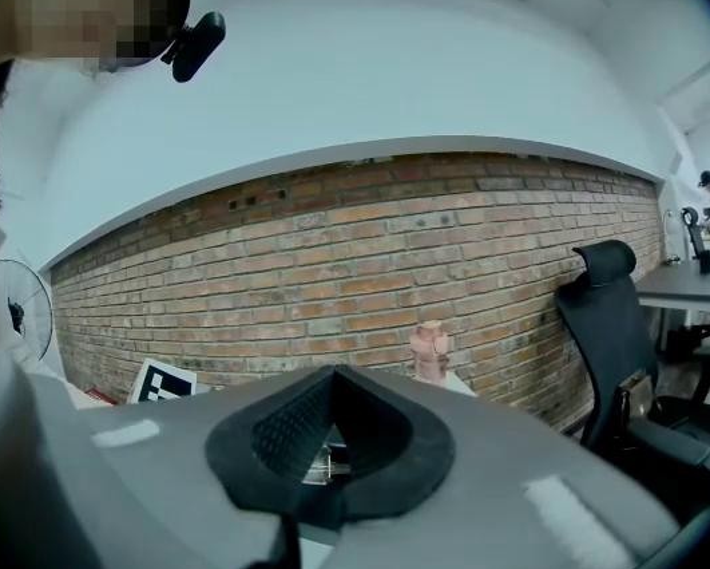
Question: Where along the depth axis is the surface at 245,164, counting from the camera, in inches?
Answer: It's 19.1 inches away.

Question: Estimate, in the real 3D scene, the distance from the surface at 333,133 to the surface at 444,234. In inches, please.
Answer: Somewhere around 18.7 inches.

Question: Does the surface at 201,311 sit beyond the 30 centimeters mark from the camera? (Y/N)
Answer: Y

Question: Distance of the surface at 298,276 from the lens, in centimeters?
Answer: Depth: 64.4 centimeters.

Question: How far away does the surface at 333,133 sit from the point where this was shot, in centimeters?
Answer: Depth: 48.6 centimeters.

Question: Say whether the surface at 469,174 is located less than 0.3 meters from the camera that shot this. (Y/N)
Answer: N

